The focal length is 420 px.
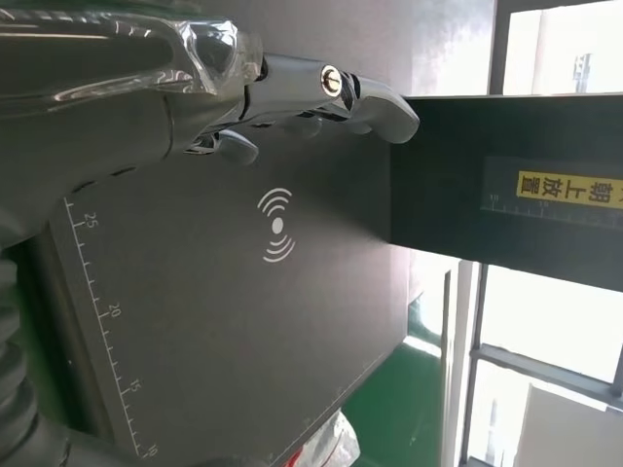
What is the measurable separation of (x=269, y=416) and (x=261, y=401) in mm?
24

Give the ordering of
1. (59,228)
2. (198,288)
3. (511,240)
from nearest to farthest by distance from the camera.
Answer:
(59,228) < (198,288) < (511,240)

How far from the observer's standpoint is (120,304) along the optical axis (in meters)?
0.241

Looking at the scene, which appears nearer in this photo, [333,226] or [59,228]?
[59,228]

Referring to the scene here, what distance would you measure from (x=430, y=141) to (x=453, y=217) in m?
0.082

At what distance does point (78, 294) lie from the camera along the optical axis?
0.222m

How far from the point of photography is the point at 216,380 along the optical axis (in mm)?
314

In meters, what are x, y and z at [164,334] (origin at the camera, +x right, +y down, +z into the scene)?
(-0.095, 0.065, 0.269)

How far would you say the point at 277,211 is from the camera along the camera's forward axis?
0.339 meters

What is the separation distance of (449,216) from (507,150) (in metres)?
0.088

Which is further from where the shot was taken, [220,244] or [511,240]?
[511,240]

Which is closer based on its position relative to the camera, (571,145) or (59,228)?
(59,228)

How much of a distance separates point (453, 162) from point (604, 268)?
163mm

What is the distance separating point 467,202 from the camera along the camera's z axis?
1.400 feet

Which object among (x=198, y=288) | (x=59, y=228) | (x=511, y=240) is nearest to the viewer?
(x=59, y=228)

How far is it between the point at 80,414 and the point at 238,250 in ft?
0.464

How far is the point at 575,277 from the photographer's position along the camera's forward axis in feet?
1.247

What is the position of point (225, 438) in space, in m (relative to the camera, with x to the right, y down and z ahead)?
(-0.069, 0.163, 0.333)

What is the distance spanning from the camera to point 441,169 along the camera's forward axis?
17.16 inches

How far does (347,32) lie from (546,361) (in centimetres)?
337.0

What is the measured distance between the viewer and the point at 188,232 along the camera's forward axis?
0.269 meters

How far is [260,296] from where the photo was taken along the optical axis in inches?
13.33

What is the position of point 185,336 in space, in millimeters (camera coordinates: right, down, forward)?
(-85, 69, 282)
